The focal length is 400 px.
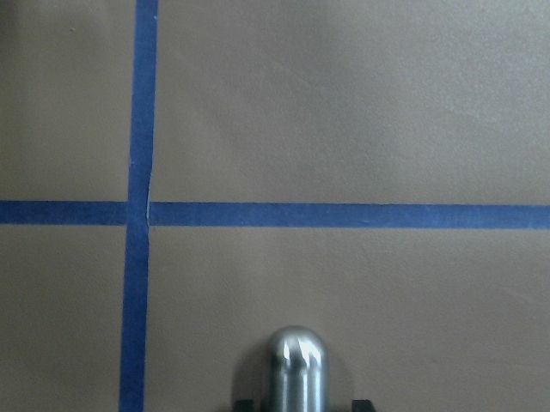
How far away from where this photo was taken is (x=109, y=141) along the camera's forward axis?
6.51 inches

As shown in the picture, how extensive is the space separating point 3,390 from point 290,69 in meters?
0.17

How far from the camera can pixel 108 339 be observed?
0.16 metres

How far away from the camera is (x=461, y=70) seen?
0.17 m

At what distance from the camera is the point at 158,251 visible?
161mm

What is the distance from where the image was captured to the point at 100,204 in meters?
0.16

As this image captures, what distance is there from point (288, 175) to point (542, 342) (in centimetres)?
12.0

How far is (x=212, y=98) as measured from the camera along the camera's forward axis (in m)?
0.17

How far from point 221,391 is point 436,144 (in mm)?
131

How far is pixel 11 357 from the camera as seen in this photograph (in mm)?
158

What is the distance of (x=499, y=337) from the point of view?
157 millimetres

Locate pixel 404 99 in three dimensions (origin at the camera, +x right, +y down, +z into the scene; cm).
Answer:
(5.3, -4.5, 16.6)

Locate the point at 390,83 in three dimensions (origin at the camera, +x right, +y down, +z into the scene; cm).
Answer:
(4.8, -5.2, 16.7)

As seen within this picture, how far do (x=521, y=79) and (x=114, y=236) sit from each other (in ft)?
0.59

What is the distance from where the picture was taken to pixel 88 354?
0.517 feet

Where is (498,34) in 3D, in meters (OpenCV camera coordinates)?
(0.094, -0.073, 0.168)

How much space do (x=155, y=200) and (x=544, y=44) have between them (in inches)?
6.90

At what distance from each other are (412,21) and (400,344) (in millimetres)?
134
